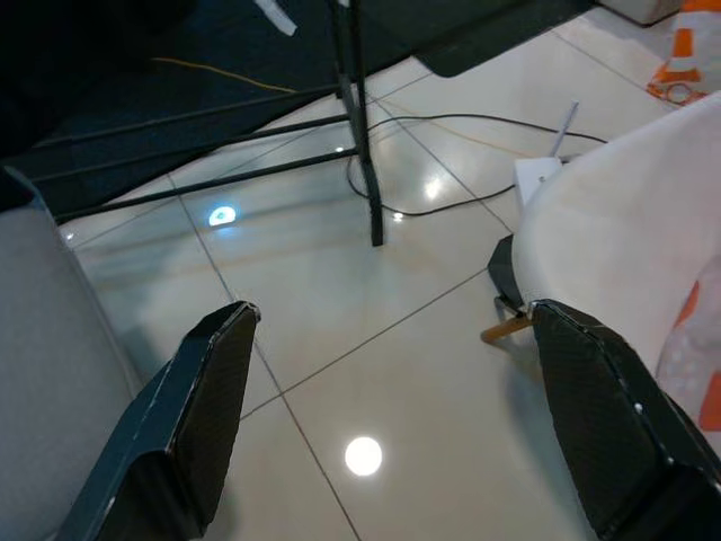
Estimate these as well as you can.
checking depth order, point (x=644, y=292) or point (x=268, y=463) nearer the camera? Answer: In the depth comparison of point (x=644, y=292) and point (x=268, y=463), the closer one is point (x=644, y=292).
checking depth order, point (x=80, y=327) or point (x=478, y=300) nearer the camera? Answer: In the depth comparison of point (x=80, y=327) and point (x=478, y=300), the closer one is point (x=80, y=327).
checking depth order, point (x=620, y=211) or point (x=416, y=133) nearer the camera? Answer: In the depth comparison of point (x=620, y=211) and point (x=416, y=133), the closer one is point (x=620, y=211).
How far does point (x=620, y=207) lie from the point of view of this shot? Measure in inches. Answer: The range from the camera to point (x=620, y=207) is 22.2 inches.
